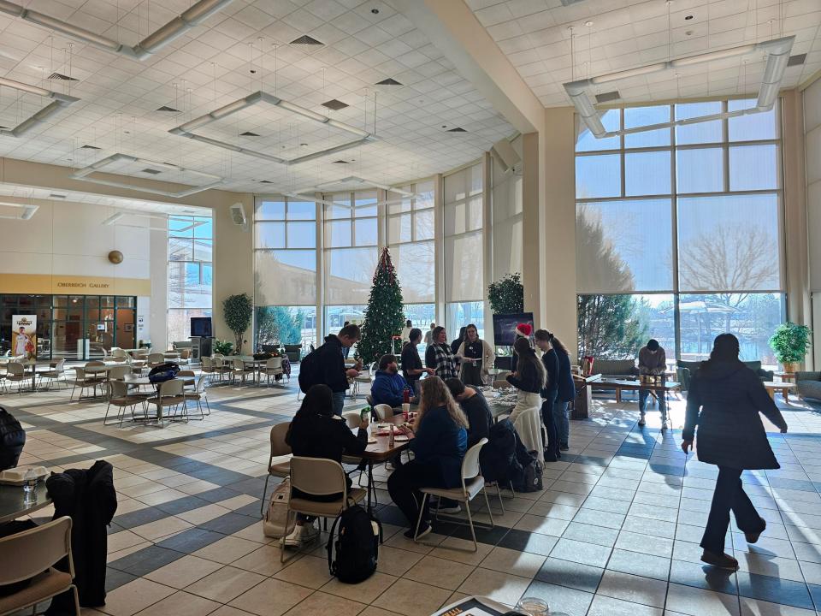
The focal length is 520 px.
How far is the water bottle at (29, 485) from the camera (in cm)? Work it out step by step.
Endpoints: (31, 467), (27, 504)
Real span ≈ 22.3 cm
Span in the image = √((31 − 27)² + (504 − 467)²) = 37 px
Depth = focal length × real span / span in the image = 520 × 22.3 / 37 = 313.4 cm
